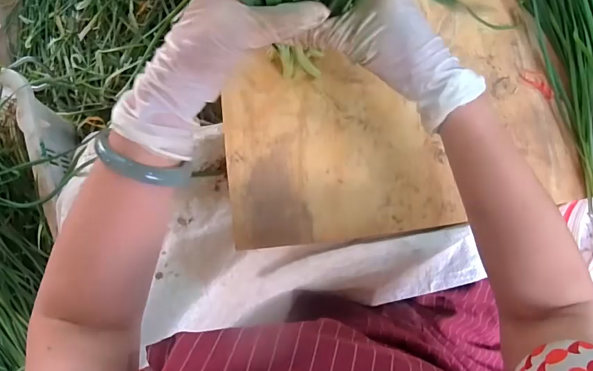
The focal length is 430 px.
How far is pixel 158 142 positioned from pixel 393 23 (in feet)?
0.53

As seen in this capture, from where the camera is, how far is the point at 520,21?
40.3 centimetres

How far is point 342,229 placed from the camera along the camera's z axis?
377mm

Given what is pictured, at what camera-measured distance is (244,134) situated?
1.258ft

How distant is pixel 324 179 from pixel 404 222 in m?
0.08

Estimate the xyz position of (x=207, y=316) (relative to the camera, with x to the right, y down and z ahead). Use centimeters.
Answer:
(-8.4, 12.5, 38.5)

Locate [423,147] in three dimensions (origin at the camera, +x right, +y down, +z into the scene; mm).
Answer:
(119, -35, 386)

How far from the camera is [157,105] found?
0.791 ft

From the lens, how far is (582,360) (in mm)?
199

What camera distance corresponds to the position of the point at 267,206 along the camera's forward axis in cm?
37.8

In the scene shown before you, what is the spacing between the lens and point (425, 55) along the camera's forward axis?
0.24 meters

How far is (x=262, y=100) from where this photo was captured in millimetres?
387

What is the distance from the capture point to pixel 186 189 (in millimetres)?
452

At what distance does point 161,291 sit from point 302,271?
151 millimetres

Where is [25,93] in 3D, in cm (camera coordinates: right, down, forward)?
(-39.2, -12.8, 51.5)
